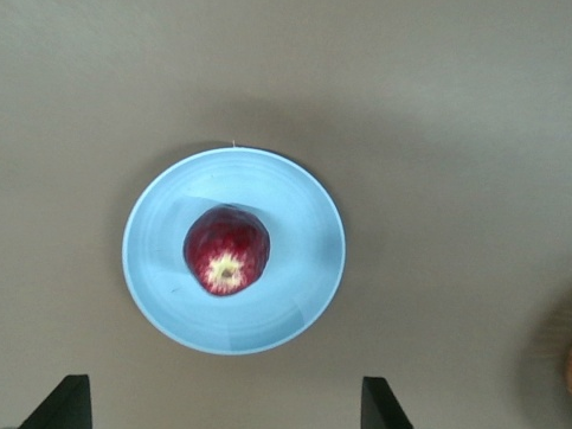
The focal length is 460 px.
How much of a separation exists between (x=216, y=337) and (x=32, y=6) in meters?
0.320

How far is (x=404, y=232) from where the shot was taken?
454 mm

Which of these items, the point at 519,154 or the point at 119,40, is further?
the point at 519,154

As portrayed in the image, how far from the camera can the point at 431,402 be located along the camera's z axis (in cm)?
52.6

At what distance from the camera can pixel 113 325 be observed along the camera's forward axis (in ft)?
1.429

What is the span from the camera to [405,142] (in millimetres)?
427

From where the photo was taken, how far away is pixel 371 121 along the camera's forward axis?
0.415m

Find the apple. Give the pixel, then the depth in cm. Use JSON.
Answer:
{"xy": [227, 248], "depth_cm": 33.6}

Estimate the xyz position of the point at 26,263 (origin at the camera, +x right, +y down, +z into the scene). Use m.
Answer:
(-0.239, 0.045, 0.403)

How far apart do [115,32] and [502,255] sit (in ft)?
1.376

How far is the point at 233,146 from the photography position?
1.320 ft

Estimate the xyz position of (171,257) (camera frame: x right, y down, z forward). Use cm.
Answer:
(-10.7, 4.0, 41.7)

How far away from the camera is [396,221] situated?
17.68 inches

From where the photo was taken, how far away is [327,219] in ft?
1.366

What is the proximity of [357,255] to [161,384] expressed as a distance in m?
0.242

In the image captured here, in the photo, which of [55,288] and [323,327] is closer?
[55,288]

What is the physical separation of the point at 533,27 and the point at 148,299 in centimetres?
41.4
